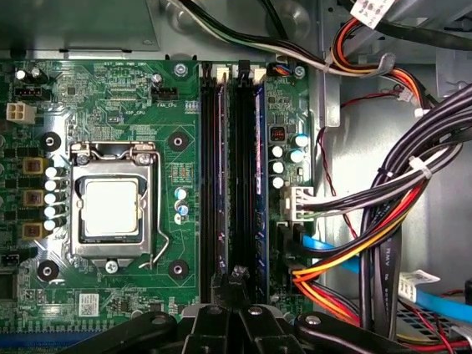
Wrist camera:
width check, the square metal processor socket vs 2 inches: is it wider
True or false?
false
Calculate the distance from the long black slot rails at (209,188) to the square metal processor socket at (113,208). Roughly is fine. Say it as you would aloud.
two inches
